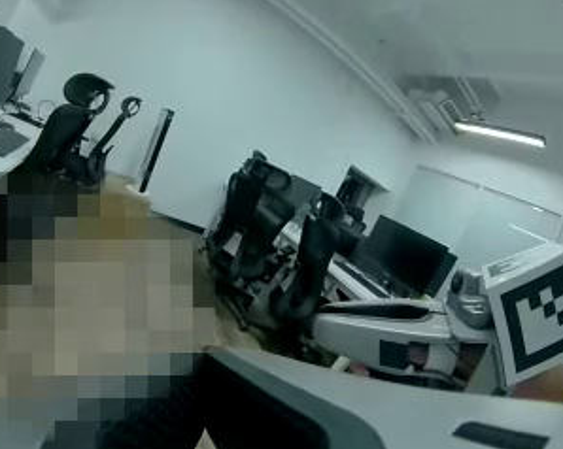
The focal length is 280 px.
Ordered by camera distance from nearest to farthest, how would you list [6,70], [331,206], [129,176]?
1. [6,70]
2. [331,206]
3. [129,176]

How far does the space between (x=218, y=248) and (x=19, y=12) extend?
216.5cm

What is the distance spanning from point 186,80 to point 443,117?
3.738 m

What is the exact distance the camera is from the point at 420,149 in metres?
4.776

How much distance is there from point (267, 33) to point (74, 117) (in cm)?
267.4

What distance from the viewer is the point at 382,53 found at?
3620 millimetres

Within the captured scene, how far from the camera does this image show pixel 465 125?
3.758 m

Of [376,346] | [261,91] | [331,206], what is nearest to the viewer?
[376,346]

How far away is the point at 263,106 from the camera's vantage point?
316.2 centimetres

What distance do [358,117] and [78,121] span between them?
12.228ft

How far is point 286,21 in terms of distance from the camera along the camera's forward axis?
113.41 inches

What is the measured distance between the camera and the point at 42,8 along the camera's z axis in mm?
1347

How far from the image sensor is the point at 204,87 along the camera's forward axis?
2.732 m

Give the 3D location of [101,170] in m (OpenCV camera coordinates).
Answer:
(-1.464, -0.441, 1.999)

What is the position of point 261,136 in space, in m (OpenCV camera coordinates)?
(-0.213, -1.044, 3.304)

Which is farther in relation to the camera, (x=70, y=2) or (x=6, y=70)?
(x=70, y=2)

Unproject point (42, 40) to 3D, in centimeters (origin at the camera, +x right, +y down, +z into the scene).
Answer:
(-201.1, -164.9, 163.2)

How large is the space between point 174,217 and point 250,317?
1.640 meters

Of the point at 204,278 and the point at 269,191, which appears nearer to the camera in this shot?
the point at 269,191

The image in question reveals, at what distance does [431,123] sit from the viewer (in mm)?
4448

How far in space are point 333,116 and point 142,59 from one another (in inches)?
97.73

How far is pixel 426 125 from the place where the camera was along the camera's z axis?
433.9cm
